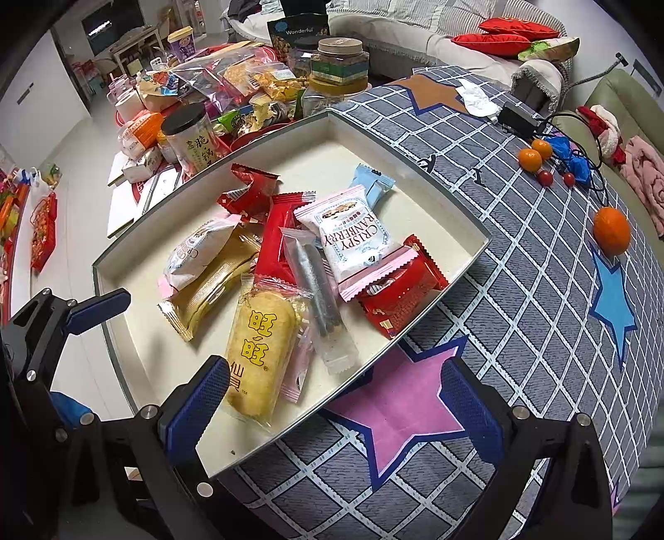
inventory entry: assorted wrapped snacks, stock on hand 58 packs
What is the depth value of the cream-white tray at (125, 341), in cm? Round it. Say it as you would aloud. sixteen centimetres
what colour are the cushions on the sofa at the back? mostly red
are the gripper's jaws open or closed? wide open
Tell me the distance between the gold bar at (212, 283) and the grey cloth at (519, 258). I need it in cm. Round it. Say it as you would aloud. twenty-seven centimetres
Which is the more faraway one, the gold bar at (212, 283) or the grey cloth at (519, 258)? the grey cloth
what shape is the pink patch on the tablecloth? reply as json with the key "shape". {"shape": "star"}
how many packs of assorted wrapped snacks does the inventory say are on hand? the inventory lists 58 packs on hand.
